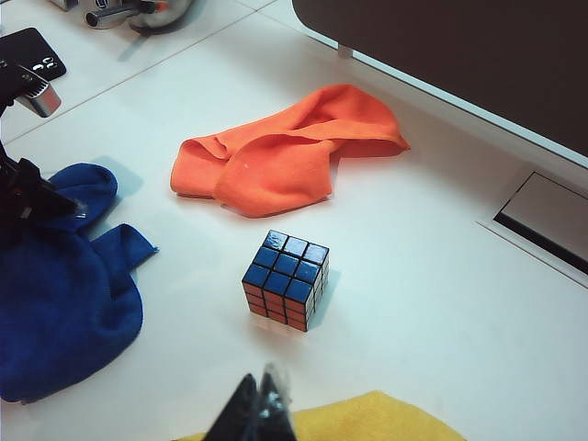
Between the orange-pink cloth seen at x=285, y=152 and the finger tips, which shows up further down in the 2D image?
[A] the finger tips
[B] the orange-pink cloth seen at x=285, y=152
[A]
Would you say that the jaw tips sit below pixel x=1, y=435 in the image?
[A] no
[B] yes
[A]
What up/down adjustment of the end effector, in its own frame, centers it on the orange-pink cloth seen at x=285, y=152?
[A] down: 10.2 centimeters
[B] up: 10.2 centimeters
[A]
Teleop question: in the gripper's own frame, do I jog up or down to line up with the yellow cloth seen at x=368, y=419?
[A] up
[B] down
[B]
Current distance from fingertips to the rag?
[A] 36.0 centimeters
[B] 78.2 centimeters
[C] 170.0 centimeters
[A]
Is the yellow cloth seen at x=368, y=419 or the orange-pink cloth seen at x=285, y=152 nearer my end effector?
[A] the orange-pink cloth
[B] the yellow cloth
[B]
